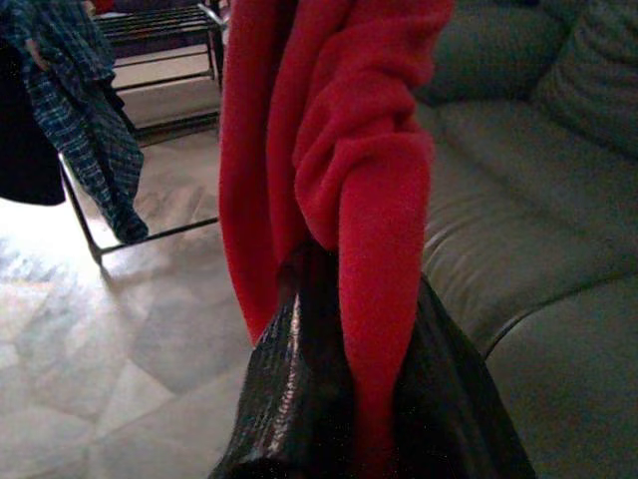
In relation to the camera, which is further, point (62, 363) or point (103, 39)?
point (62, 363)

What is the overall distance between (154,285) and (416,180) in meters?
1.048

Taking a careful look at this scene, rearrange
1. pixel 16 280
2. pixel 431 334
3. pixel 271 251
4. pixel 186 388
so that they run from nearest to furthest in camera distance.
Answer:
pixel 431 334 → pixel 271 251 → pixel 186 388 → pixel 16 280

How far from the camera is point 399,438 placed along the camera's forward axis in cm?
5.8

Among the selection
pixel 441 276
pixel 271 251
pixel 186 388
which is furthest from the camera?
pixel 186 388

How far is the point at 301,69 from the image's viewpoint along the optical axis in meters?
0.074

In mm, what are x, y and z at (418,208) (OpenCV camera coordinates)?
(15, -4, 61)

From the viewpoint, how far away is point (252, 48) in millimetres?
76

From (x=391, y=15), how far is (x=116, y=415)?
88.7cm

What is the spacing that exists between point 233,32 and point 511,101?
956 millimetres

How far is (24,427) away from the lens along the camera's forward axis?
2.487ft

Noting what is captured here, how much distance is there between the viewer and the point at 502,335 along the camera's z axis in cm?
44.7

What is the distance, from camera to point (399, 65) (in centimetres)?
6.9

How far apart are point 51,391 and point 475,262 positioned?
0.840 meters

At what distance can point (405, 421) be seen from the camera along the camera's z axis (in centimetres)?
5.7

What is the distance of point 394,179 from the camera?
0.061 metres

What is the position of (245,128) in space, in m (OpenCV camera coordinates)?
(-0.015, -0.023, 0.084)

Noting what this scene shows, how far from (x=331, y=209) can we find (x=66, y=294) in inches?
44.61

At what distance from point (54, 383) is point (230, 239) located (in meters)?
0.933

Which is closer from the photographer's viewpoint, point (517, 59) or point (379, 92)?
point (379, 92)

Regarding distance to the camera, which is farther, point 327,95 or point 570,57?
point 570,57

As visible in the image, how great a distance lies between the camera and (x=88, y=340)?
894 mm

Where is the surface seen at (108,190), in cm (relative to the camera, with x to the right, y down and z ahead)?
(-30.3, -6.8, 58.3)
